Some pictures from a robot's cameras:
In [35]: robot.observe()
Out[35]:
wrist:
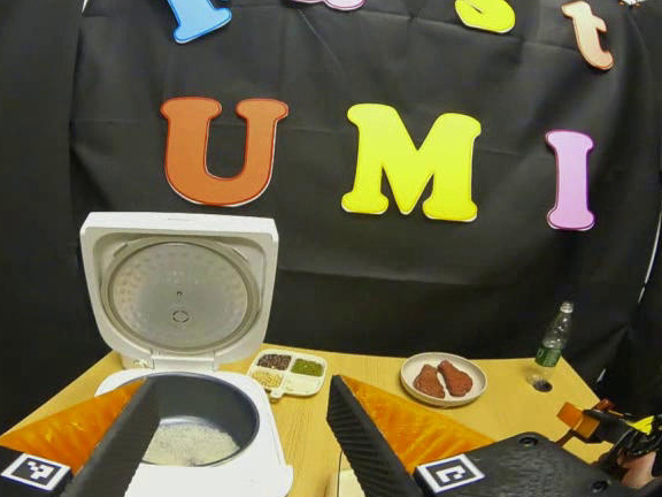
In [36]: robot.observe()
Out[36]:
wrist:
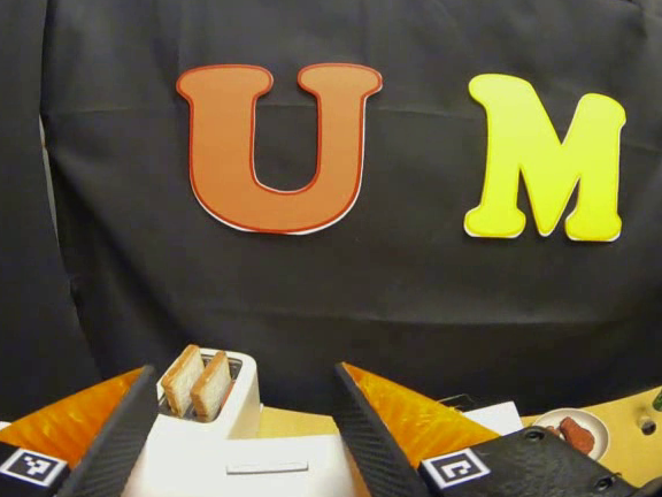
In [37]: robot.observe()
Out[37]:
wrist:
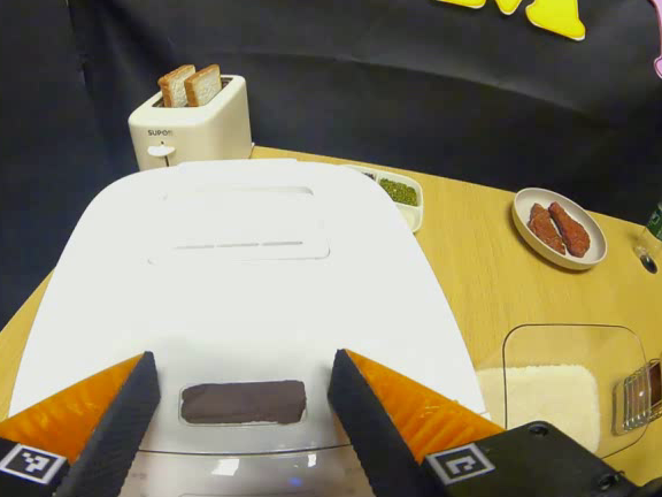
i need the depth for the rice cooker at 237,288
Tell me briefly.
0.183 m or so.

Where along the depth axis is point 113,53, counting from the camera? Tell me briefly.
Looks like 0.514 m.

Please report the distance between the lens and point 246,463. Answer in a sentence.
It's roughly 0.121 m from the lens.

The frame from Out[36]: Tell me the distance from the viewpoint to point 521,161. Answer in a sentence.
Point 521,161 sits about 0.484 m away.

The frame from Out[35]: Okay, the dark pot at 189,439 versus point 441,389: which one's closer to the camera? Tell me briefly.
The dark pot at 189,439.

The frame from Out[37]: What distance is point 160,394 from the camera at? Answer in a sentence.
That's 0.136 m.

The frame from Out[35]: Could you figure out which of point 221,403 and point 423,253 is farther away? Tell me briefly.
Looks like point 423,253.

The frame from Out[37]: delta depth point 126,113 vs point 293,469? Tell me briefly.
0.485 m farther.

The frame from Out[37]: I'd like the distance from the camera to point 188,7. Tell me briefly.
Around 0.463 m.

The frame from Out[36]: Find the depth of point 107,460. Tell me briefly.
Estimated at 0.075 m.

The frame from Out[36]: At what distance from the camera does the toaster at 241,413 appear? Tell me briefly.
Roughly 0.350 m.

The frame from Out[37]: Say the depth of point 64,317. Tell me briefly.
Close to 0.148 m.

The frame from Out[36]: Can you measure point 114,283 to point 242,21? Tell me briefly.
0.542 m

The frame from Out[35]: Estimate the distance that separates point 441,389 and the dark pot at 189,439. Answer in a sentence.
The distance is about 0.439 m.

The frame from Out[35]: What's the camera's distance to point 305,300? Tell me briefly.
Approximately 0.829 m.

